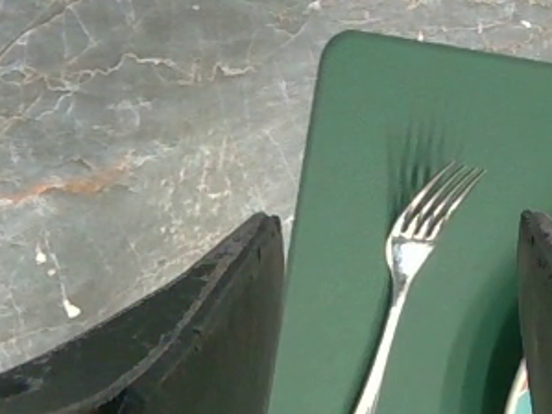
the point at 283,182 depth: 13.3 in.
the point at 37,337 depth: 12.5 in.
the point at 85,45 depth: 11.6 in.
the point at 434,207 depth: 14.5 in.
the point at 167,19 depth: 11.8 in.
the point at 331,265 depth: 14.1 in.
